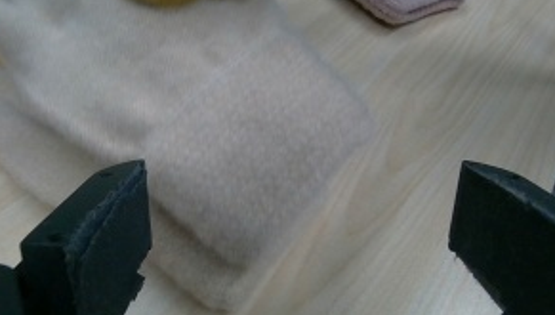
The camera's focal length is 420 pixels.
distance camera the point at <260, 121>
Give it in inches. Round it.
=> 5
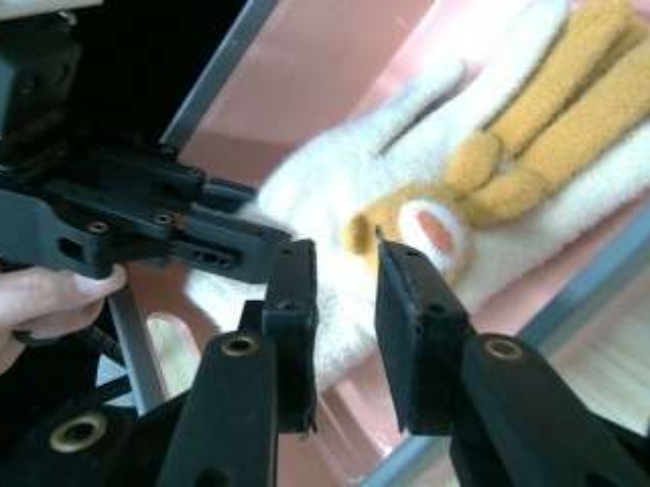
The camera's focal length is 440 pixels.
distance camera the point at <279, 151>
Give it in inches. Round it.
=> 10
